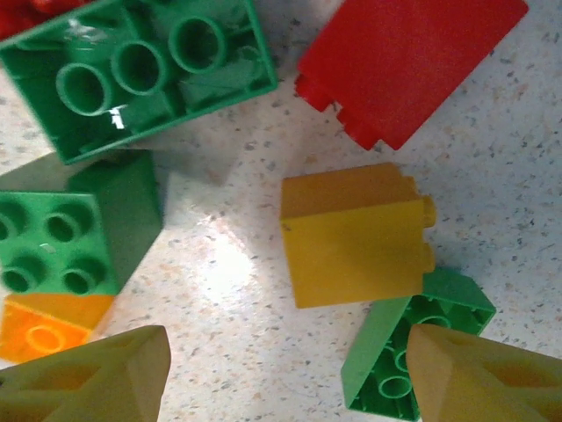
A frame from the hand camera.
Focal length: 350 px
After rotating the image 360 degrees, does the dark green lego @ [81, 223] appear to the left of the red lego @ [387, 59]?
Yes

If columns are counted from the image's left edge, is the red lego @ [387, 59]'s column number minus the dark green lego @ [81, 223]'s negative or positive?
Positive

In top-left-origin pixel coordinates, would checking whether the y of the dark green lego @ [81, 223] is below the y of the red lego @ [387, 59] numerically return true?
No

